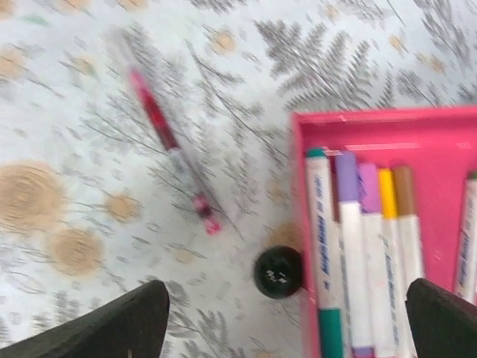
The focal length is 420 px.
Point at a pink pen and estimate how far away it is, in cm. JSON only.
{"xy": [181, 164], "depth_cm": 26.7}
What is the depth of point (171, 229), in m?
0.27
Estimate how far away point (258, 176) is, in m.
0.29
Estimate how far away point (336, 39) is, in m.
0.32
